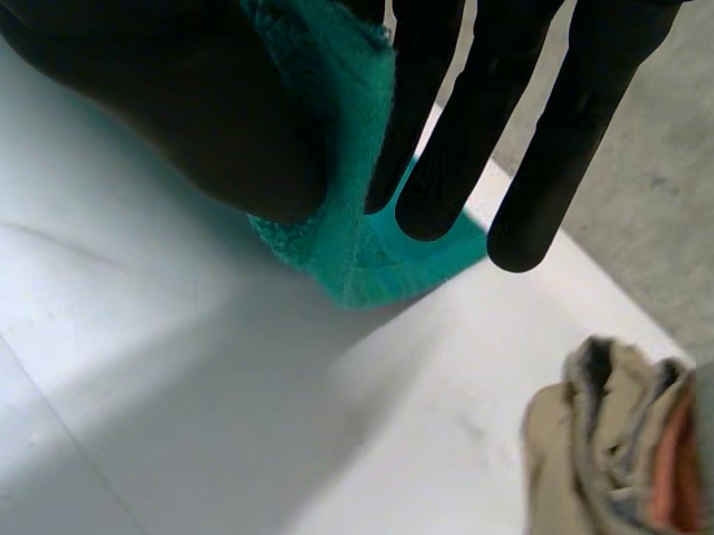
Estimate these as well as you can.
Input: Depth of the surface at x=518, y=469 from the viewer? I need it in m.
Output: 0.272 metres.
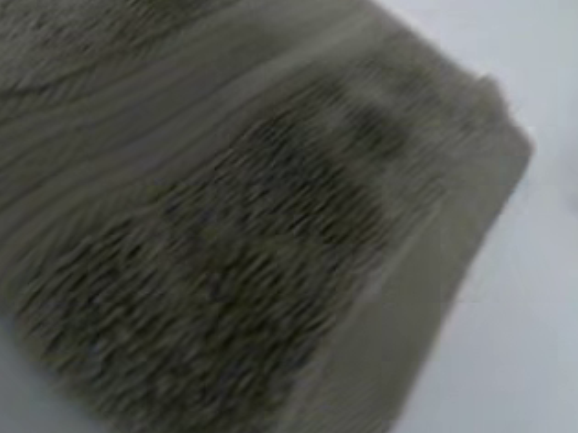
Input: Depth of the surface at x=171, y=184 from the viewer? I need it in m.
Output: 0.176 metres.
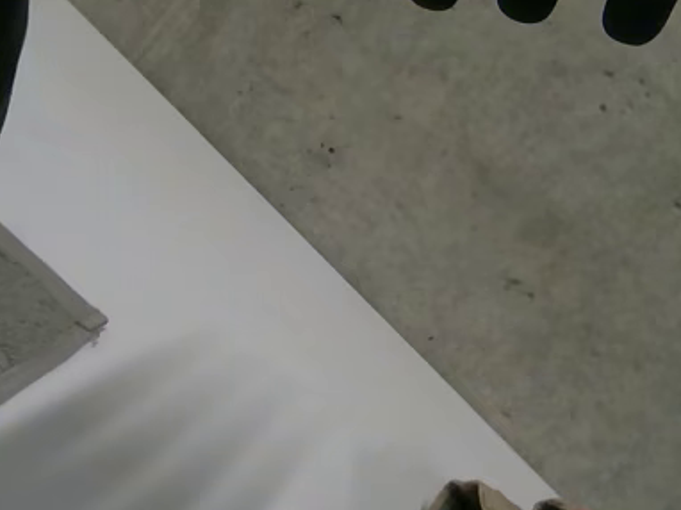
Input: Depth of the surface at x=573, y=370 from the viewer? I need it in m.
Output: 0.623 metres.
